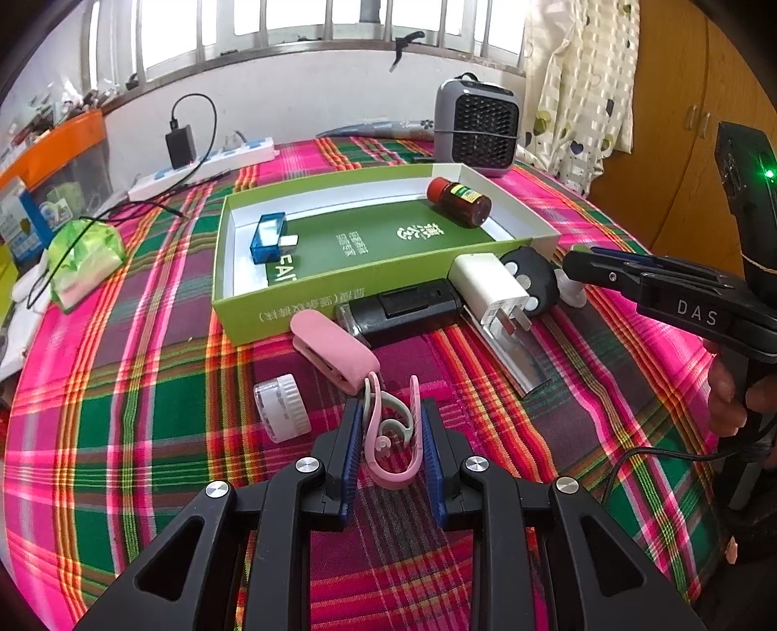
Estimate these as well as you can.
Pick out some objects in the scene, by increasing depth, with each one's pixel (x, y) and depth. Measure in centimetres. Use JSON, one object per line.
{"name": "white plastic cap", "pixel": [281, 408], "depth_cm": 11.1}
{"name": "black plastic device", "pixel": [377, 320], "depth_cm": 15.0}
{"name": "white charger plug", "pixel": [483, 283], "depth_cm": 15.6}
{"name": "white plastic cap", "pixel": [572, 292], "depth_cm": 16.9}
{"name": "green cardboard box", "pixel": [362, 232], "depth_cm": 23.3}
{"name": "brown glass bottle", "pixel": [456, 200], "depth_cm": 23.7}
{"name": "gray fan heater", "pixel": [476, 123], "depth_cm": 28.6}

